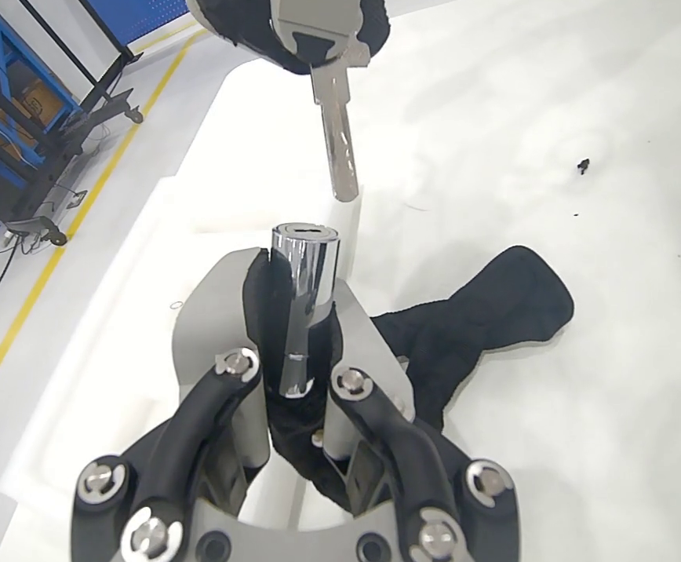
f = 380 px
nearer the camera? the chrome lock cylinder near x=306, y=274 or point x=670, y=460 Answer: chrome lock cylinder near x=306, y=274
nearer the camera? the silver key near x=337, y=140 or point x=151, y=101 Answer: silver key near x=337, y=140
nearer the camera? point x=235, y=225 or point x=375, y=512 Answer: point x=375, y=512
